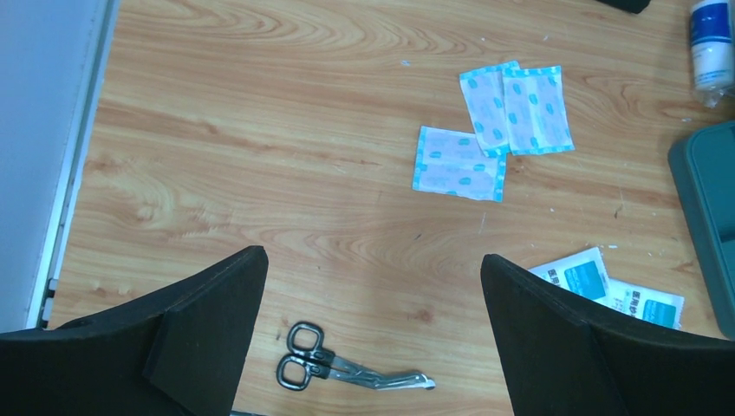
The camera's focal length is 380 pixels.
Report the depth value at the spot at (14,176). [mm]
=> 346 mm
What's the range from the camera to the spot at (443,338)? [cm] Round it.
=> 36 cm
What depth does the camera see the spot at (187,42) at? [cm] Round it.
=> 36 cm
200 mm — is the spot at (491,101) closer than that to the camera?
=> no
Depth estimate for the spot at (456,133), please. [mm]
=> 366 mm
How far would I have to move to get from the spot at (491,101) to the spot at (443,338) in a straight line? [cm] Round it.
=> 23 cm
